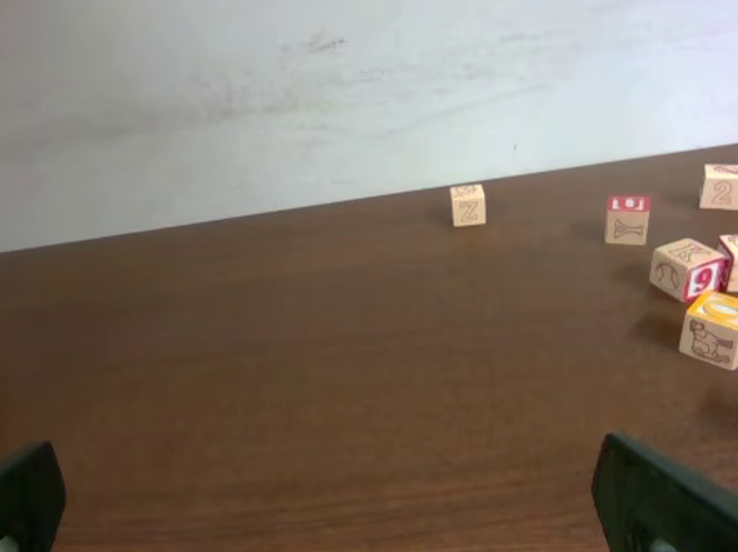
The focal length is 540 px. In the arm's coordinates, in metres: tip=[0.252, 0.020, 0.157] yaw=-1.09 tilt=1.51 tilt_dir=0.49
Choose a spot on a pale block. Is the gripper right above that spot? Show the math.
Pale block: pixel (722, 322)
Where the gripper would land: below the image
Offset right in the image: about 0.202 m
Offset up in the image: about 0.188 m
Image right, in the arm's axes = (cos(yaw), sin(yaw)) = (cos(-1.09), sin(-1.09)) = (0.462, -0.887)
Image up, in the arm's axes = (-sin(yaw), cos(yaw)) = (0.887, 0.462)
Move = offset right * image right + offset up * image up = 0.202 * (0.462, -0.887) + 0.188 * (0.887, 0.462) = (0.260, -0.092) m
New position = tip + move = (0.252, 0.020) + (0.260, -0.092) = (0.512, -0.072) m
Distance to move = sqrt(0.260^2 + (-0.092)^2) = 0.276 m
Lined up (within 0.02 m)? 0.276 >= 0.02, so no
